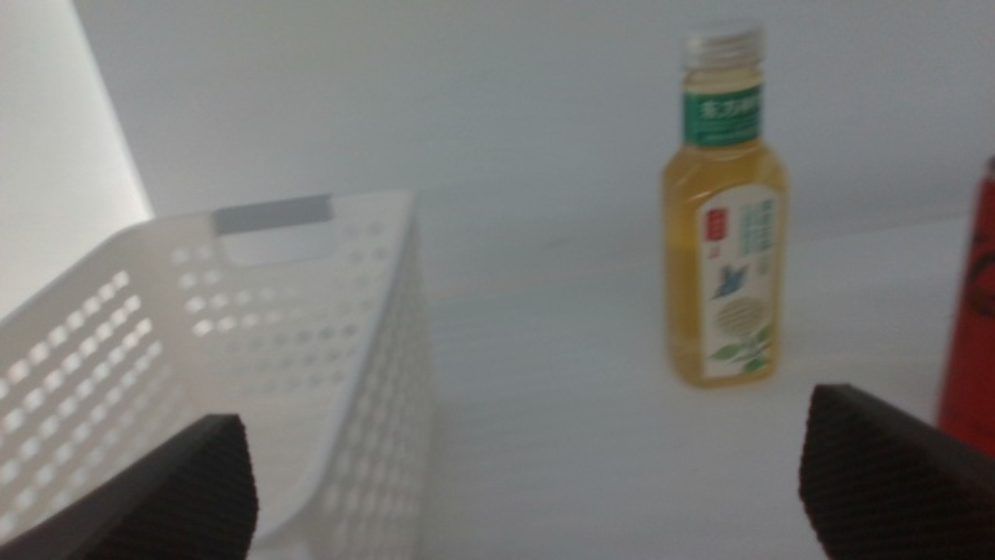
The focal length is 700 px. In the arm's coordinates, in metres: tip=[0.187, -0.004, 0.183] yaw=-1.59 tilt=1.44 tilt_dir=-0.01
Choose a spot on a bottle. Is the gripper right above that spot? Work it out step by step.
Bottle: pixel (723, 173)
Spot straight below the gripper: below the picture
Error right in the picture ≈ 0.111 m
Error up in the picture ≈ 0.258 m
Picture right, in the arm's axes = (cos(yaw), sin(yaw)) = (cos(-1.59), sin(-1.59)) = (-0.019, -1.000)
Picture up, in the arm's axes = (-sin(yaw), cos(yaw)) = (1.000, -0.019)
Move = error right * picture right + error up * picture up = 0.111 * (-0.019, -1.000) + 0.258 * (1.000, -0.019) = (0.256, -0.116) m
New position = tip + move = (0.187, -0.004) + (0.256, -0.116) = (0.443, -0.120) m
Distance to move = sqrt(0.256^2 + (-0.116)^2) = 0.281 m
Lined up (within 0.02 m)? 0.281 >= 0.02, so no
